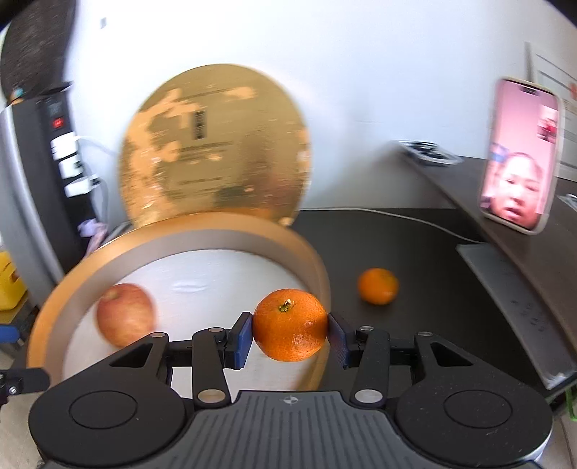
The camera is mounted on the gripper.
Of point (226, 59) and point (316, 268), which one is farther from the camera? Probably point (226, 59).
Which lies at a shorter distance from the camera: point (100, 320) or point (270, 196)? Point (100, 320), I think.
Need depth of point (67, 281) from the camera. Its depth is about 11.3 inches.
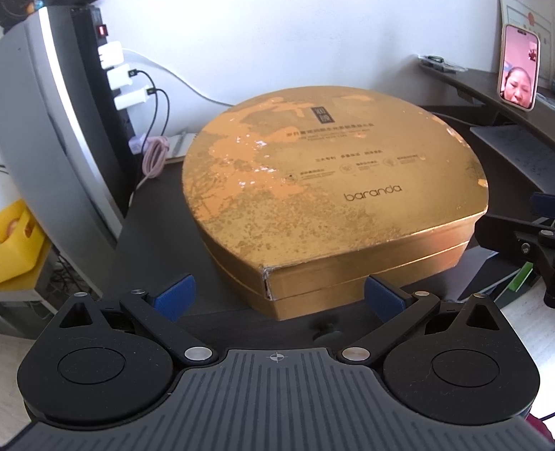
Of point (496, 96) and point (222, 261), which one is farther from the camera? Probably point (496, 96).
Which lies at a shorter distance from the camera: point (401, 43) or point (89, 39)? Point (89, 39), I think.
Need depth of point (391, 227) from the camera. Its depth is about 8.1 inches.
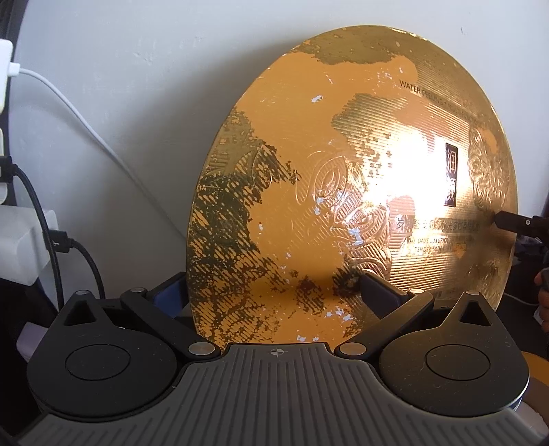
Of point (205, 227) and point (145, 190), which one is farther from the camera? Probably point (145, 190).
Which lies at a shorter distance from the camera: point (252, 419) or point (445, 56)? Point (252, 419), I think.
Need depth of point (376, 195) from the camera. Its depth is about 5.2 inches.
